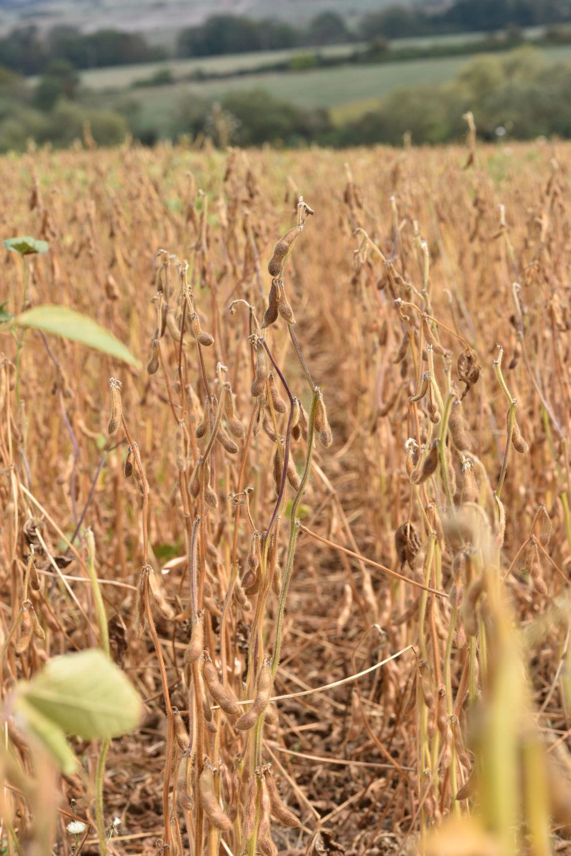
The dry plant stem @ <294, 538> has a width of 5 mm.
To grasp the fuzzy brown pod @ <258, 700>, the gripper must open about 9 mm.
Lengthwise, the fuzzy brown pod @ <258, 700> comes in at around 45 mm.
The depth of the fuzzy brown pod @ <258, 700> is 802 mm.
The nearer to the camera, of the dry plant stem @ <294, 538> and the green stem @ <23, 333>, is the dry plant stem.
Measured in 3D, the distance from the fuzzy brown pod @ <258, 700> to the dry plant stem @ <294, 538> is 104 mm.
